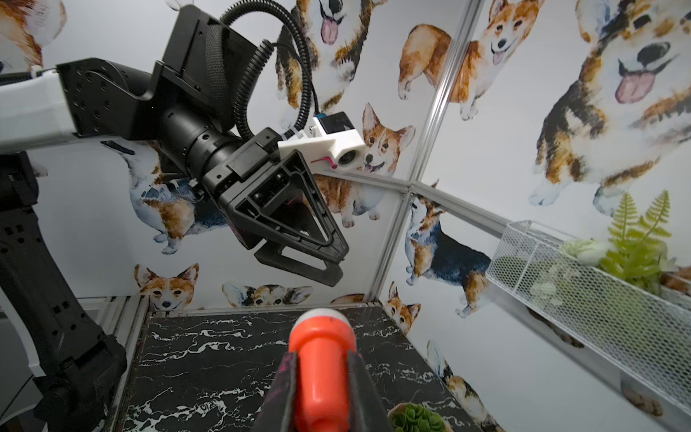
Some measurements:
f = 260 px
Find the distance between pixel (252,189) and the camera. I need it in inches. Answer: Maybe 6.7 inches.
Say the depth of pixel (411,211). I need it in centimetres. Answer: Maybe 88.2 centimetres.
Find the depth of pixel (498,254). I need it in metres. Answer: Depth: 0.523 metres.
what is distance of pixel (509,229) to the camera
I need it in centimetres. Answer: Roughly 51.0 centimetres from the viewpoint.
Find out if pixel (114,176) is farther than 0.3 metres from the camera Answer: yes
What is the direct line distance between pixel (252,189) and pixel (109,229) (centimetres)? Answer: Around 60.5 centimetres, point to point.
